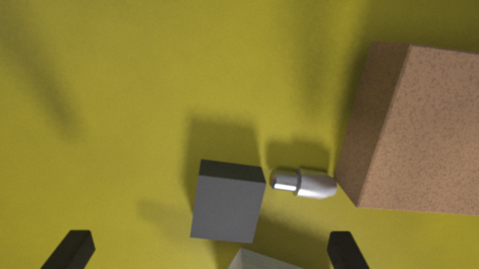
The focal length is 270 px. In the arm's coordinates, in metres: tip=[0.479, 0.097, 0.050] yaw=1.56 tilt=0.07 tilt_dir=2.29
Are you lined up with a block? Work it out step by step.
Block: at (227, 201)
Spot straight below the gripper: (212, 216)
Error right in the picture ~ 0.008 m
Error up in the picture ~ 0.009 m
Picture right, in the arm's axes = (cos(yaw), sin(yaw)) = (cos(1.56), sin(1.56)) = (0.011, 1.000)
Picture up, in the arm's axes = (-sin(yaw), cos(yaw)) = (-1.000, 0.011)
Move = error right * picture right + error up * picture up = 0.008 * (0.011, 1.000) + 0.009 * (-1.000, 0.011) = (-0.009, 0.008) m
New position = tip + move = (0.479, 0.097) + (-0.009, 0.008) = (0.470, 0.105) m
Length of the move = sqrt((-0.009)**2 + 0.008**2) = 0.012 m
Lined up (within 0.02 m)? 0.012 < 0.02, so yes
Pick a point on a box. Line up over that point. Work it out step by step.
Box: at (414, 131)
Spot straight below the gripper: (212, 216)
Error right in the picture ~ 0.085 m
Error up in the picture ~ 0.050 m
Picture right, in the arm's axes = (cos(yaw), sin(yaw)) = (cos(1.56), sin(1.56)) = (0.011, 1.000)
Picture up, in the arm's axes = (-sin(yaw), cos(yaw)) = (-1.000, 0.011)
Move = error right * picture right + error up * picture up = 0.085 * (0.011, 1.000) + 0.050 * (-1.000, 0.011) = (-0.049, 0.086) m
New position = tip + move = (0.479, 0.097) + (-0.049, 0.086) = (0.430, 0.183) m
Length of the move = sqrt((-0.049)**2 + 0.086**2) = 0.099 m
Lined up before the move (within 0.02 m)? 0.099 >= 0.02, so no
